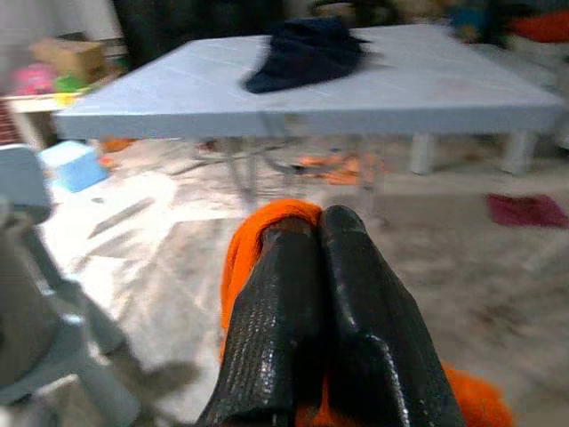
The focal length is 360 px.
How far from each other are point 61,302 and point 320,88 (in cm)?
78.3

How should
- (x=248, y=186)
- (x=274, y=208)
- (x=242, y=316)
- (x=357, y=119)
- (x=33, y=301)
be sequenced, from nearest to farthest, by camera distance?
(x=242, y=316)
(x=274, y=208)
(x=357, y=119)
(x=33, y=301)
(x=248, y=186)

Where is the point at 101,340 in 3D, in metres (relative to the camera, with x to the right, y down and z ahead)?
(-0.509, 0.366, 1.003)

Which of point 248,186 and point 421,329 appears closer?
point 421,329

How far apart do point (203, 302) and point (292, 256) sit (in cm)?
115.1

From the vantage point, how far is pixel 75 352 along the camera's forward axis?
77.2 cm

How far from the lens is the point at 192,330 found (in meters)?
1.070

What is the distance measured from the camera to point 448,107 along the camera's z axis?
20.06 inches

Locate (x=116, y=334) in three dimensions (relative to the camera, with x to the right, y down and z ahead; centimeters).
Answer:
(-48.4, 36.2, 103.4)

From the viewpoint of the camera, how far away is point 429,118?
519 mm

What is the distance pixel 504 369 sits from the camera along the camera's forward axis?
0.895 m

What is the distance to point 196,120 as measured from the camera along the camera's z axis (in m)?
0.553

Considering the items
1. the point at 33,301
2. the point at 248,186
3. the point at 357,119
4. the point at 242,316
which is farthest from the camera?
the point at 248,186

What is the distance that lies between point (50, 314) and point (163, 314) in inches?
14.26

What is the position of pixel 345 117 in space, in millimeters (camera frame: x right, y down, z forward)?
(89, -133, 525)

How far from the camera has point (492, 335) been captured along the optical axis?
97.4cm

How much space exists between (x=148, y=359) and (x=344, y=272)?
3.581 ft

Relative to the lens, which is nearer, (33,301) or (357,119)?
(357,119)

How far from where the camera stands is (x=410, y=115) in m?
0.516

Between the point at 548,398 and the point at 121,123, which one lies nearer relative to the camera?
the point at 121,123

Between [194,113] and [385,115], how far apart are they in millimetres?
284

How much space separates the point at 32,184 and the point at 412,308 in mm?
998

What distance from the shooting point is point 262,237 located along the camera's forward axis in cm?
8.6
